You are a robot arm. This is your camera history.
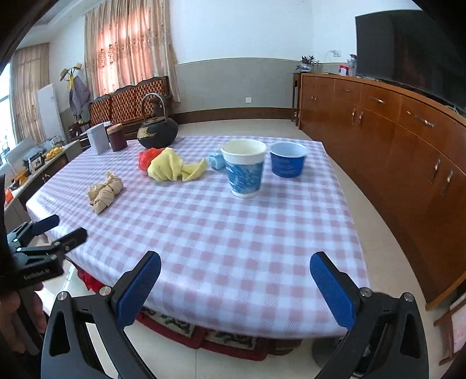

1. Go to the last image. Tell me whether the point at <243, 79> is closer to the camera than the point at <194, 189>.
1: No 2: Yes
1
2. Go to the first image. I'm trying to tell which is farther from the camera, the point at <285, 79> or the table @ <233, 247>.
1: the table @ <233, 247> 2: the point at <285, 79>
2
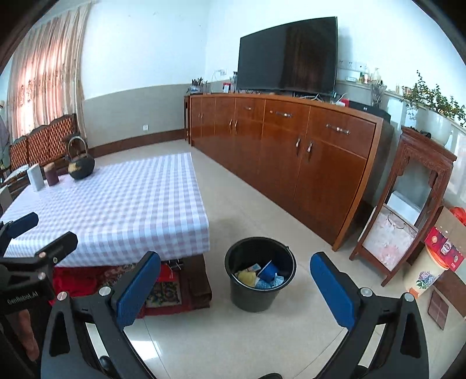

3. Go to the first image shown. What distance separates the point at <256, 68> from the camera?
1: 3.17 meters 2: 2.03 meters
2
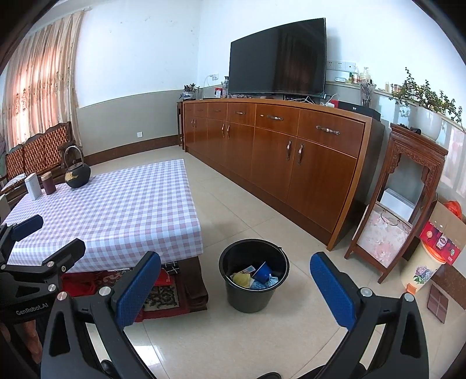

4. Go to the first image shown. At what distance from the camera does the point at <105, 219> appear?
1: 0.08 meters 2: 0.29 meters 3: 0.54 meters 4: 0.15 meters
2
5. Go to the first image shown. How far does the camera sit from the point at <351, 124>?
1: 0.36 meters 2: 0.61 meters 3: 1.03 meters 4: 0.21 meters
3
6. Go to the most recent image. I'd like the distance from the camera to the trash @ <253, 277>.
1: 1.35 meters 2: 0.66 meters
2
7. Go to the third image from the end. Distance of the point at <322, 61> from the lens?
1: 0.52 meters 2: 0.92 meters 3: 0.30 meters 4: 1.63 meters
4
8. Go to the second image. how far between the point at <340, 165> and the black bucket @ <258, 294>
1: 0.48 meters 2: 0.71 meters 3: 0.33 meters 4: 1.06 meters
2
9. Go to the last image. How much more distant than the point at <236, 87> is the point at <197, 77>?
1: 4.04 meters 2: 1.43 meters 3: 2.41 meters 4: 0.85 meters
4
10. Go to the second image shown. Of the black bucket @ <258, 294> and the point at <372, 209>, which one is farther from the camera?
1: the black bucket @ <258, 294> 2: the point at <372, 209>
2
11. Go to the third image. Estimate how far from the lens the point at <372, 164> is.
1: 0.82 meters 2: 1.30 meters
1
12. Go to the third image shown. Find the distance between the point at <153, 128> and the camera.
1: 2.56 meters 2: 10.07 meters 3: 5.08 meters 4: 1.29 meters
1
